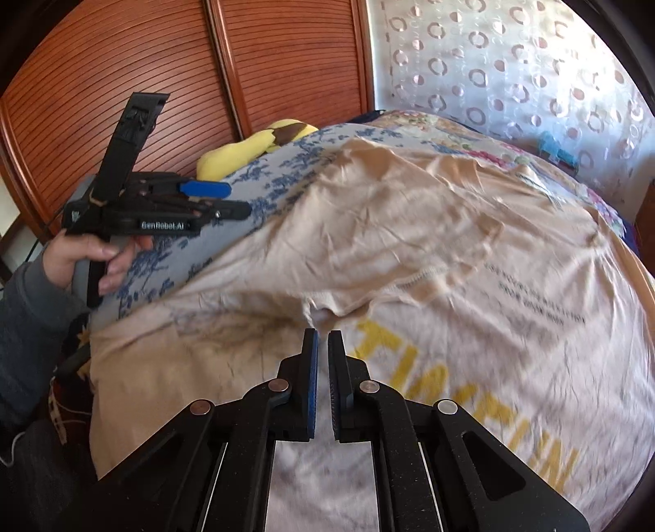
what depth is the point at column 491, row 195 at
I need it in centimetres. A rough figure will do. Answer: 19 centimetres
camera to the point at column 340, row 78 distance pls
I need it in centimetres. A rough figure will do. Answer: 86 centimetres
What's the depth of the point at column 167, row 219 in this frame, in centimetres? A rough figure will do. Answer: 15 centimetres
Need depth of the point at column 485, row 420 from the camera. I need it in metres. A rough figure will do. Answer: 0.09 metres
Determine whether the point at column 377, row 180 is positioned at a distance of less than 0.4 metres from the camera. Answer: Yep
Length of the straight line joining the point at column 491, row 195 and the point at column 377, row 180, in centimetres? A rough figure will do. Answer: 11 centimetres
